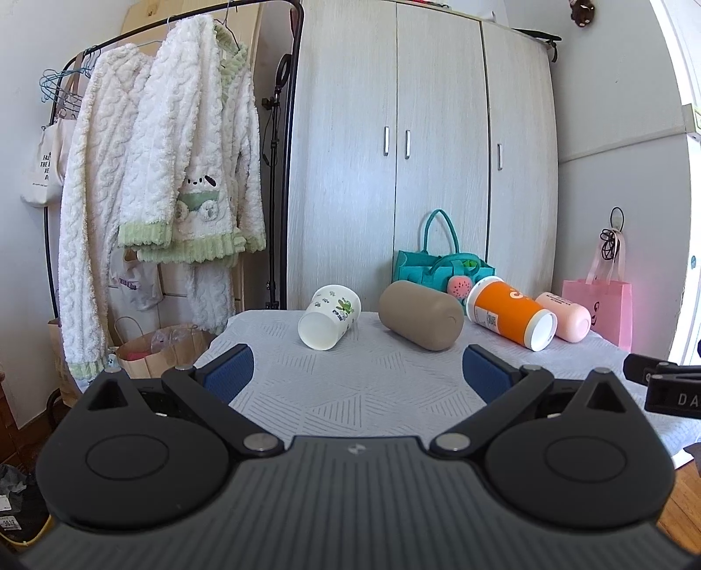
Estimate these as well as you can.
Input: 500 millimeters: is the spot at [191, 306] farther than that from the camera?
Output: yes
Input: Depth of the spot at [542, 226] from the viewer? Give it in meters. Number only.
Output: 1.130
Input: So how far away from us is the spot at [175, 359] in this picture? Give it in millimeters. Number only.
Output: 858
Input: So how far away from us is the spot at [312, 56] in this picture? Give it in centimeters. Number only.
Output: 92.3
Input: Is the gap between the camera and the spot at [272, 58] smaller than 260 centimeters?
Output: yes
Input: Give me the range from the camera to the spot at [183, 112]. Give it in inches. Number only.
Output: 22.1
